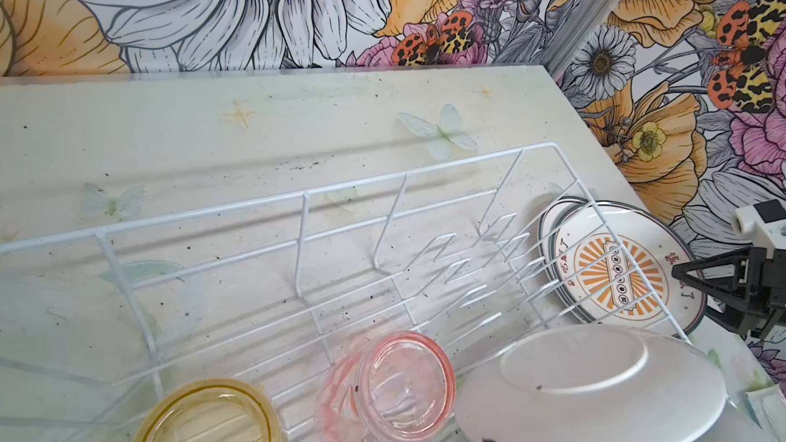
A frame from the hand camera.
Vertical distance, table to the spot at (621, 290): 22 mm
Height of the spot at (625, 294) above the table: 23 mm
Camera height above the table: 332 mm
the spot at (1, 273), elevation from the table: 0 mm
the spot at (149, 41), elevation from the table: 17 mm
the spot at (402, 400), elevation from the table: 114 mm
